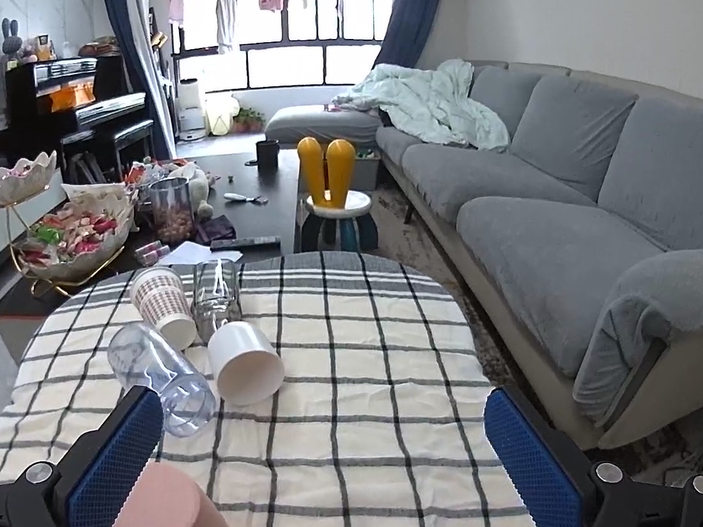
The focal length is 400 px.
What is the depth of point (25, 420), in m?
0.32
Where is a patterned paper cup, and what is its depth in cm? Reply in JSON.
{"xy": [165, 303], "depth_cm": 42.8}
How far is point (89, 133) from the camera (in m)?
2.18
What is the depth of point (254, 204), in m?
1.11
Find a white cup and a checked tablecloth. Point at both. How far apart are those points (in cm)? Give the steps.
White cup: at (248, 361), depth ≈ 34.9 cm
Checked tablecloth: at (369, 451), depth ≈ 32.2 cm
Difference across the image ≈ 13.3 cm
Depth difference = 34.9 - 32.2 = 2.7 cm
Total distance = √(difference across the image² + depth difference²) = √(13.3² + 2.7²) = 13.6 cm
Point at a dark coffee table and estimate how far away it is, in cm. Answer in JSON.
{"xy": [253, 195], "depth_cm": 119.1}
